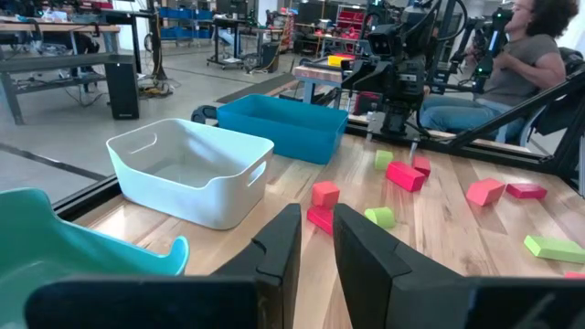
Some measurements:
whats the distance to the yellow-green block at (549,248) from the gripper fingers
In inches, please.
17.0
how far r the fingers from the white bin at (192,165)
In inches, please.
16.9
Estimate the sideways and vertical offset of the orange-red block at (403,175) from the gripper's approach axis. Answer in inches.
7.0 right / 5.2 down
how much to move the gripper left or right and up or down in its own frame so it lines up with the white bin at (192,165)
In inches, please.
7.2 left / 4.4 down
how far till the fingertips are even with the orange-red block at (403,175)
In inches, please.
15.1
